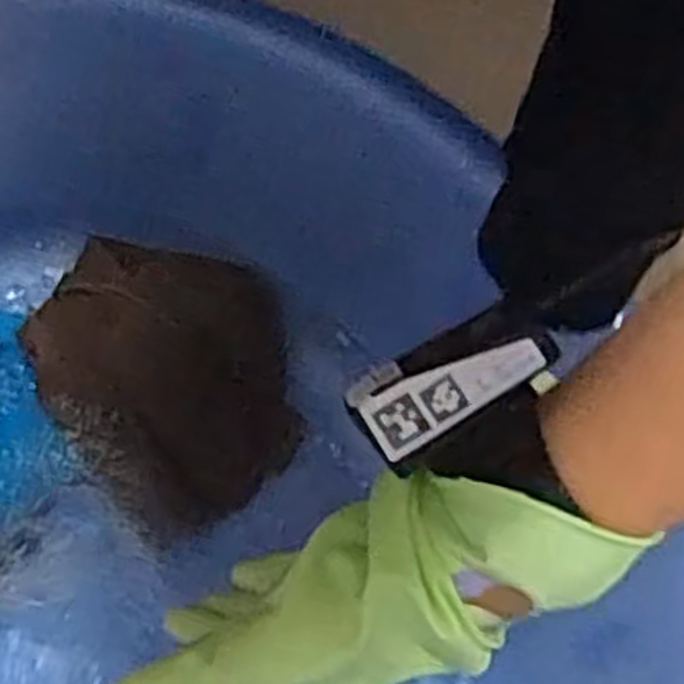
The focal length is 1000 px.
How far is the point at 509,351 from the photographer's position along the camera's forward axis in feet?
1.134

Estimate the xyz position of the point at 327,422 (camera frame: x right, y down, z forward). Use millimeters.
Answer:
(-10, 48, 606)

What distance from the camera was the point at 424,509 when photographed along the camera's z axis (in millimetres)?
351

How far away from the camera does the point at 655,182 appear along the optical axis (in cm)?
47.6

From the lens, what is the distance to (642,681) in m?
0.466

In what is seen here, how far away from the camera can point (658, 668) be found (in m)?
0.459

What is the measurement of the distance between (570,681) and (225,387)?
24.4cm

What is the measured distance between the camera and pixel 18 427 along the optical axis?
560 millimetres

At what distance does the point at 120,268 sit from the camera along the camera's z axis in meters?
0.592

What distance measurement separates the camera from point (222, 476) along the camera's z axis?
0.590 m

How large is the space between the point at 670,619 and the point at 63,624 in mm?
310

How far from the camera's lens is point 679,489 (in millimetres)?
324

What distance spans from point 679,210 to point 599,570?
19.7cm

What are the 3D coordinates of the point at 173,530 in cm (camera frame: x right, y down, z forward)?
(-9.8, 10.8, 57.2)

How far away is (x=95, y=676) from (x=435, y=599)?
0.287 m

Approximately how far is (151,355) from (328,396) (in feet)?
0.360

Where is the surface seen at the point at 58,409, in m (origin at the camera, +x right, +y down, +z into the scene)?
(-0.164, 0.039, 0.564)
